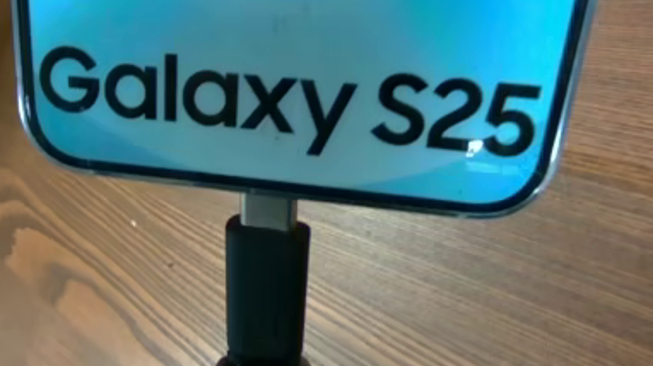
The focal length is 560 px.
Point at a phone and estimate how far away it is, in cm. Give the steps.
Position in the image: (301, 33)
Edge pixels: (16, 44), (585, 44)
Span in the image = 585 - 16 = 569 px
True span ≈ 6.9 cm
Depth = focal length × true span / span in the image = 560 × 6.9 / 569 = 6.8 cm
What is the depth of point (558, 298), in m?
0.31
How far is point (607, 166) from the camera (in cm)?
30.6
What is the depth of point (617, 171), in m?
0.30
